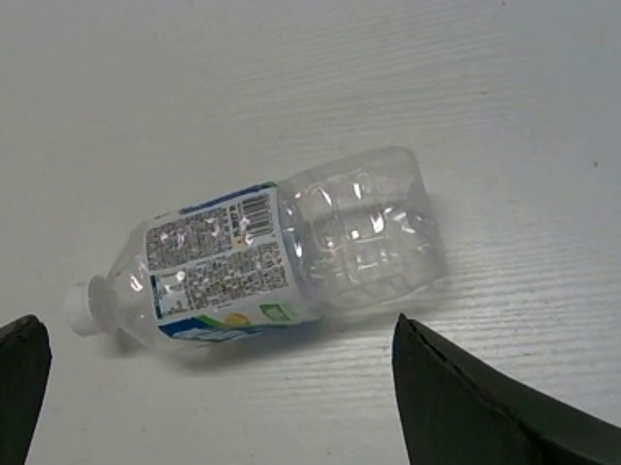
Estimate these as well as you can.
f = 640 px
Q: distance from pixel (138, 76) to pixel (12, 66)?
[A] 11 centimetres [B] 6 centimetres
A: [A] 11 centimetres
Q: What depth would a depth sensor at the camera report for pixel (197, 288)?
[A] 30 centimetres [B] 45 centimetres
A: [A] 30 centimetres
Q: How much distance separates the camera from pixel (315, 383)?
[A] 33 centimetres [B] 17 centimetres [C] 9 centimetres
A: [A] 33 centimetres
Q: What's the camera depth reading for pixel (264, 105)?
[A] 25 centimetres [B] 39 centimetres [C] 63 centimetres [D] 15 centimetres
A: [B] 39 centimetres
